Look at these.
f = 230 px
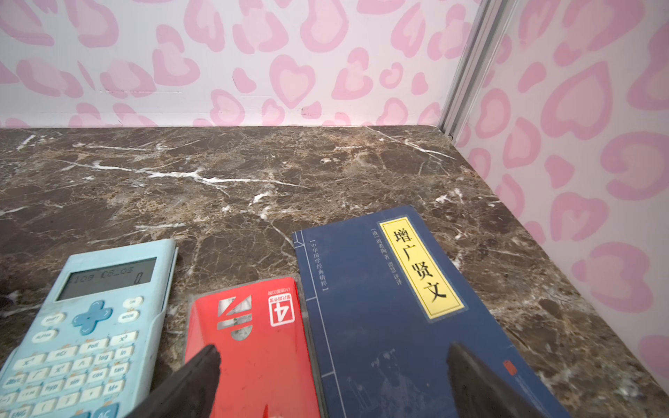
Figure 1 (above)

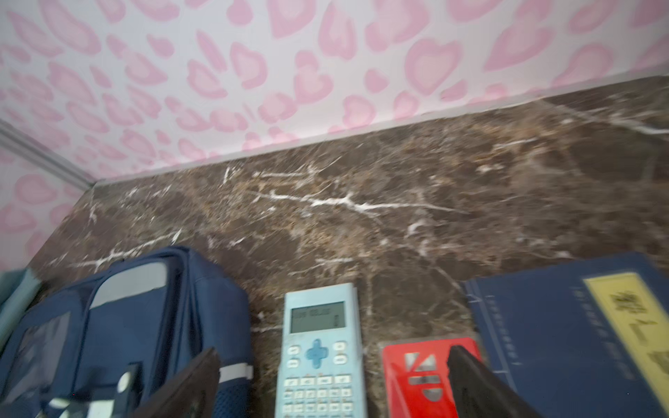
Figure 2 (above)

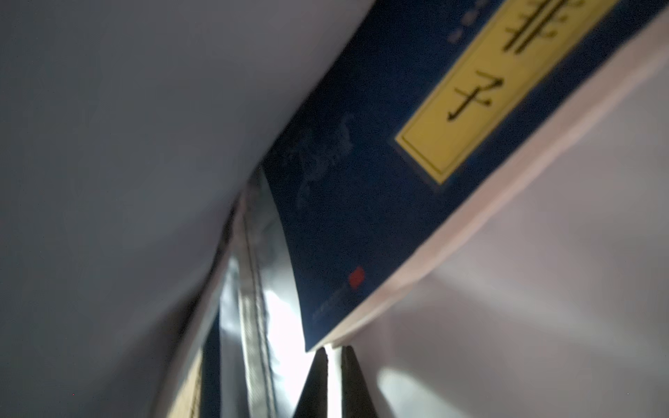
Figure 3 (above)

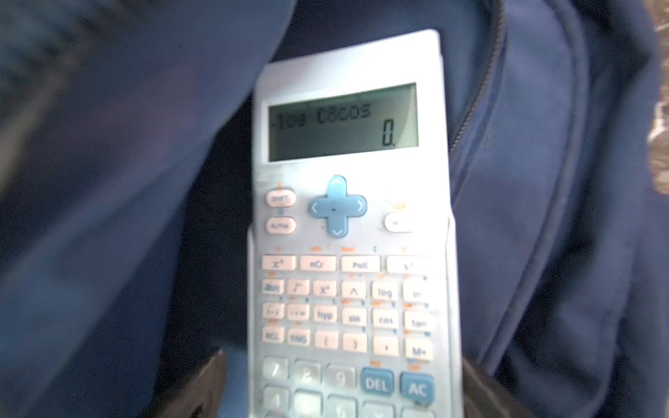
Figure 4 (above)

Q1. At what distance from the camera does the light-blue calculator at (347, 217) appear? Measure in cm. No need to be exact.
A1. 8 cm.

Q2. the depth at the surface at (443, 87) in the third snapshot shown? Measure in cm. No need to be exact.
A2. 6 cm.

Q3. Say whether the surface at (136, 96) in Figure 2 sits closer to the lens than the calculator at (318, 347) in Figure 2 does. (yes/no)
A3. No.

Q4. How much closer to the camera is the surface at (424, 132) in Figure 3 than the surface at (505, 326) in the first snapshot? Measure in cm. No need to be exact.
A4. 13 cm.

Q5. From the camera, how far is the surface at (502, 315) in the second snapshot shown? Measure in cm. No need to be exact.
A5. 19 cm.

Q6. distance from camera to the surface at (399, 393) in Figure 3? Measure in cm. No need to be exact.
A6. 10 cm.

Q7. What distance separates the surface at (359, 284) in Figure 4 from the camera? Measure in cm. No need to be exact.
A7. 8 cm.

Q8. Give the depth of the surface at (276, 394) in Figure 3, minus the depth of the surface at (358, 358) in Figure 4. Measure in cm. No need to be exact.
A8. 3 cm.

